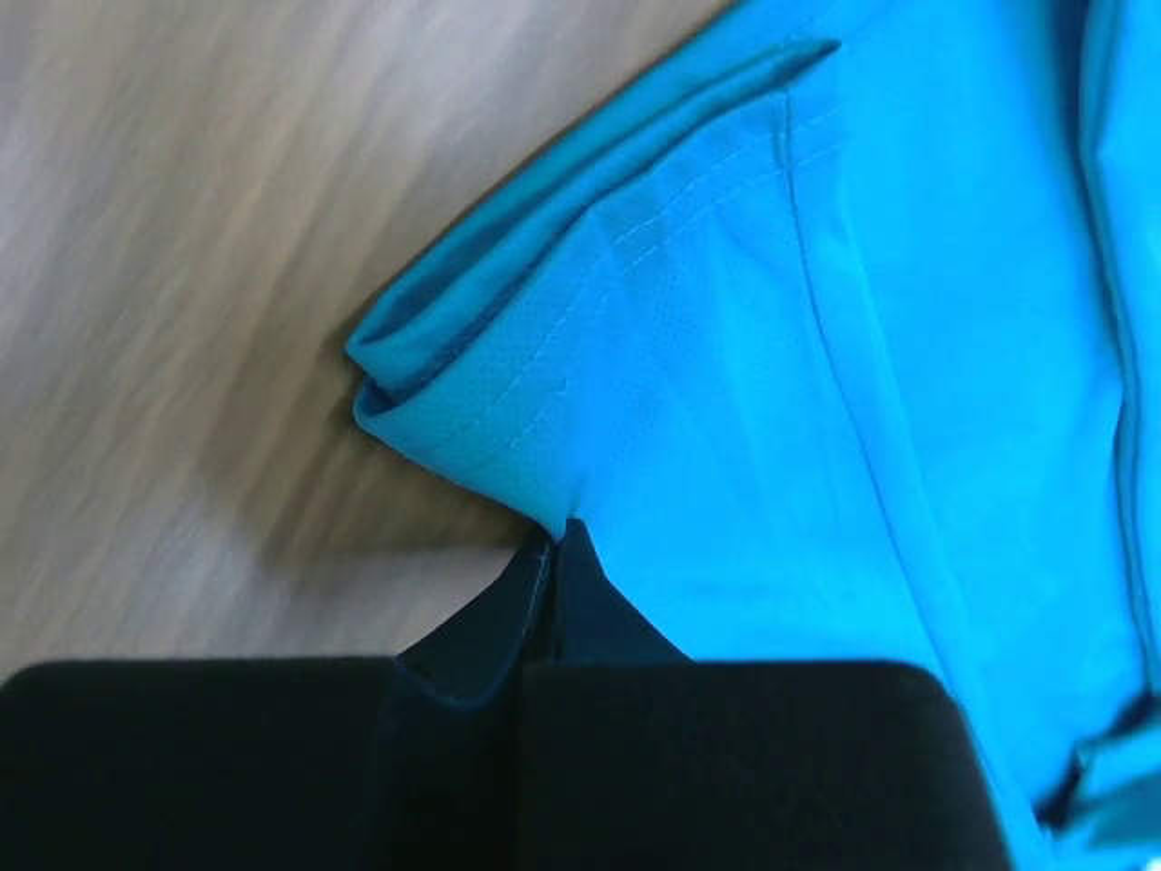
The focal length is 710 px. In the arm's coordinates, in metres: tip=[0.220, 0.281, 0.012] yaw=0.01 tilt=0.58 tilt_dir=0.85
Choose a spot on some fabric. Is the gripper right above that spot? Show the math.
Fabric: at (808, 325)
Going straight down, the gripper lands at: (552, 528)
Gap right in the image: about 0.061 m
Gap up in the image: about 0.036 m
Image right, in the arm's axes = (cos(yaw), sin(yaw)) = (cos(0.01), sin(0.01)) = (1.000, 0.010)
Image up, in the arm's axes = (-sin(yaw), cos(yaw)) = (-0.010, 1.000)
Move = gap right * image right + gap up * image up = 0.061 * (1.000, 0.010) + 0.036 * (-0.010, 1.000) = (0.061, 0.037) m
Target = tip + move = (0.220, 0.281) + (0.061, 0.037) = (0.281, 0.318) m
Length of the move = sqrt(0.061^2 + 0.037^2) = 0.071 m
Lined up (within 0.02 m)? 0.071 >= 0.02, so no
